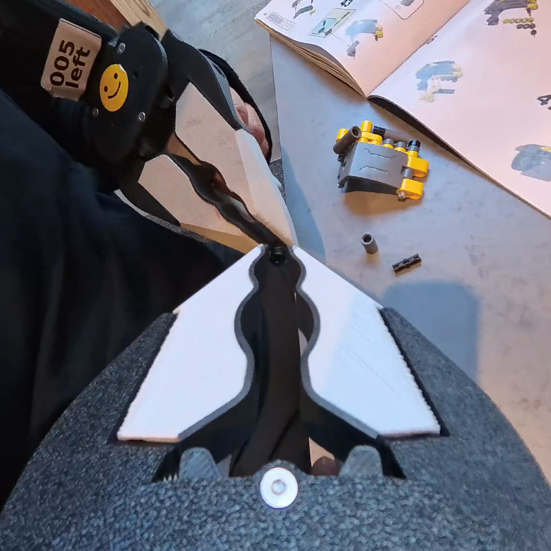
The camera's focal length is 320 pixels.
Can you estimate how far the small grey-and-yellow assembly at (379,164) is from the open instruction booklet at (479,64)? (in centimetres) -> 8.7 centimeters.
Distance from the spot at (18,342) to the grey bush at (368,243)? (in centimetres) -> 21.4 centimeters.
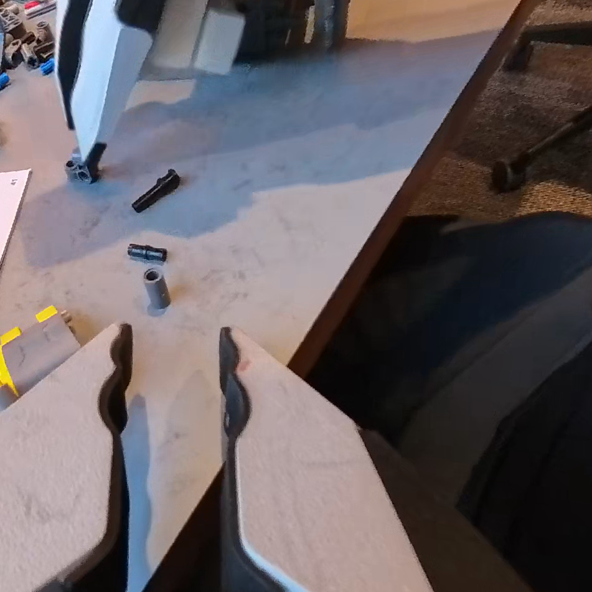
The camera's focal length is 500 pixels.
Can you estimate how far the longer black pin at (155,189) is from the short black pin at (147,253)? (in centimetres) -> 3.6 centimeters.
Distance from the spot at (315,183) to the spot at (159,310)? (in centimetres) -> 8.7 centimeters.
